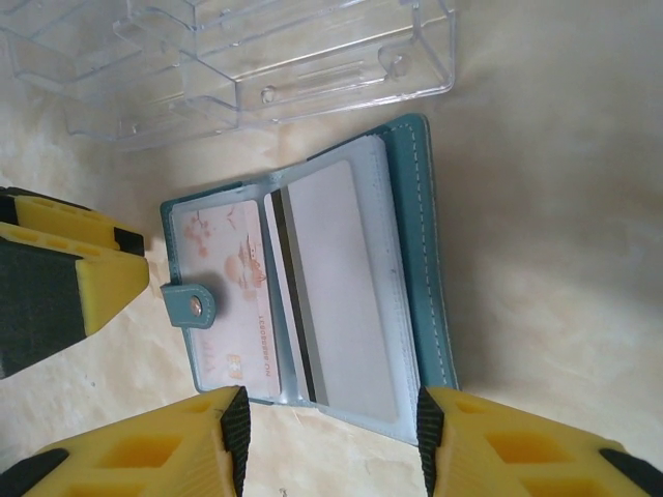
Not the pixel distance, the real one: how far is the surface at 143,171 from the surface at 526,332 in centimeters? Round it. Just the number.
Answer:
21
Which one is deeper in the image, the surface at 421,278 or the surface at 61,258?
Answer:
surface at 61,258
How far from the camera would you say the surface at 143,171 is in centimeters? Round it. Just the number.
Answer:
23
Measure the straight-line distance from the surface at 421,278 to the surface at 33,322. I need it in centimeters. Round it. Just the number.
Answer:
15
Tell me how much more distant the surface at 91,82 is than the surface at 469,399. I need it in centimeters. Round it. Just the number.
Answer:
17
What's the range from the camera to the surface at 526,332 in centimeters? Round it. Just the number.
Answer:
13
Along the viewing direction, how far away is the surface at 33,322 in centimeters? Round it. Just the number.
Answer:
16
